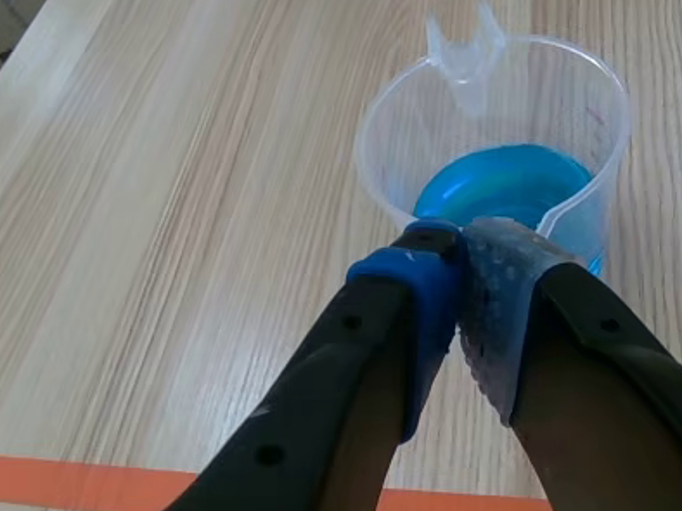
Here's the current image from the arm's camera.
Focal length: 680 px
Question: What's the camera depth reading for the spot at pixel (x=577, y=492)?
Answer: 9.5 cm

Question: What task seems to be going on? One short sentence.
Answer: The gripper seems to be grasping or reaching for the container, perhaps to move or pour it.

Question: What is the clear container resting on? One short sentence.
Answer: The clear container is resting on a light wood-grain table.

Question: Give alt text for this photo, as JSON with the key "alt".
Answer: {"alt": "A robot gripper in front of a clear plastic beaker of blue liquid on a wood-grain table"}

